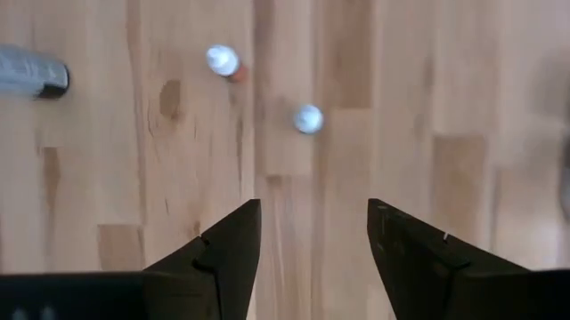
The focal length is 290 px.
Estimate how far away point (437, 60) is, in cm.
20.5
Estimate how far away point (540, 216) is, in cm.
20.7
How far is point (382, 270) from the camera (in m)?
0.091
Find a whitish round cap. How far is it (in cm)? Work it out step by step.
Position in the image: (223, 58)
Opposite edges: (210, 47), (234, 72)
Span in pixels = √((234 − 210)² + (72 − 47)²) = 35 px
Actual span ≈ 2.2 cm
Depth = focal length × actual span ÷ span in pixels = 290 × 2.2 ÷ 35 = 18.2 cm
